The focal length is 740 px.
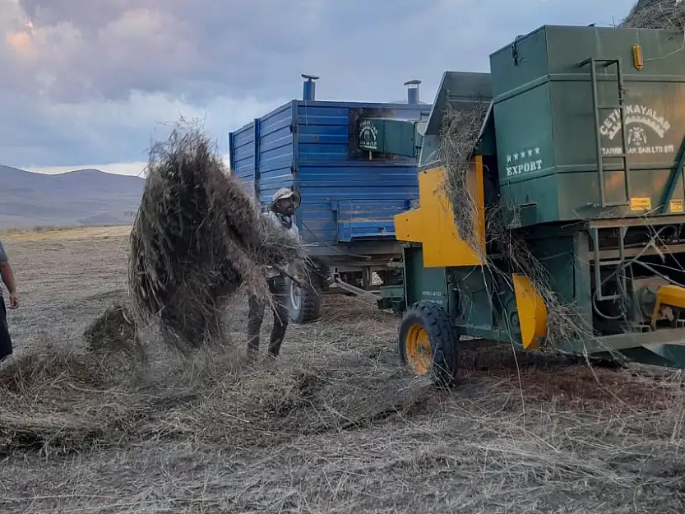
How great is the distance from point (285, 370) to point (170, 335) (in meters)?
0.87

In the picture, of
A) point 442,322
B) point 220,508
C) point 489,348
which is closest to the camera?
point 220,508

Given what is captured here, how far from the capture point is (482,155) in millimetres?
5008

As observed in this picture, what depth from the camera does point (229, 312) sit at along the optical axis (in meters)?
5.52

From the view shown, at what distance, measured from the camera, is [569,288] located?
463cm

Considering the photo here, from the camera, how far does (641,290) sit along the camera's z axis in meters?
4.67

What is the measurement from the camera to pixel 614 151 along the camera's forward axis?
448 cm

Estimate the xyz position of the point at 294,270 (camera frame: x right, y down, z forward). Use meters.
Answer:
(-0.38, 0.10, 5.79)

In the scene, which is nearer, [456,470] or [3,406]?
[456,470]

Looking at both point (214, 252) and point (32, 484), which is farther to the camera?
point (214, 252)

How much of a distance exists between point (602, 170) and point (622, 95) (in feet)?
1.58

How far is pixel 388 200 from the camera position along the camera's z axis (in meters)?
9.53

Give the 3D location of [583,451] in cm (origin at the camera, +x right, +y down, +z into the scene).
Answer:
(136, 110, 417)

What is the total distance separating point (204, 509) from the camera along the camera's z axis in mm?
3566

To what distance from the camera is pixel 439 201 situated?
5.39 meters

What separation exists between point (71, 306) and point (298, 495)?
8597 mm

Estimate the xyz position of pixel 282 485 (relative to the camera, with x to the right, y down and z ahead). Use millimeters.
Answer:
(-312, 1186, 3823)

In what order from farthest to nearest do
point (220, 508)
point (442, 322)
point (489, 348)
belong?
point (489, 348) > point (442, 322) > point (220, 508)

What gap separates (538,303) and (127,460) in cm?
265

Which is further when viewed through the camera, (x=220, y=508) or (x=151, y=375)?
(x=151, y=375)

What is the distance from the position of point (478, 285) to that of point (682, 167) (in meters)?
1.60

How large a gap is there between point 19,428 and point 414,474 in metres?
2.46

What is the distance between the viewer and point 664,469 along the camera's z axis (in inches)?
151
